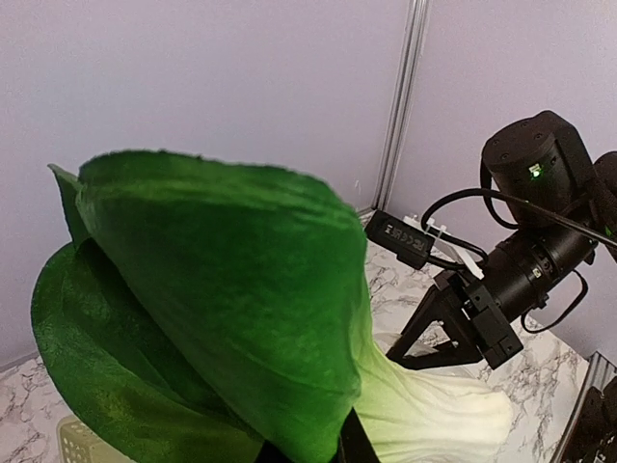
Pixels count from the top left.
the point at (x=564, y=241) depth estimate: 7.6 in
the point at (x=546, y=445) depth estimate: 15.2 in
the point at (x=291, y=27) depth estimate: 19.3 in
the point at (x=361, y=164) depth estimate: 32.2 in
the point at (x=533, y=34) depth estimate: 17.9 in
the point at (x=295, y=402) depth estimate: 2.7 in
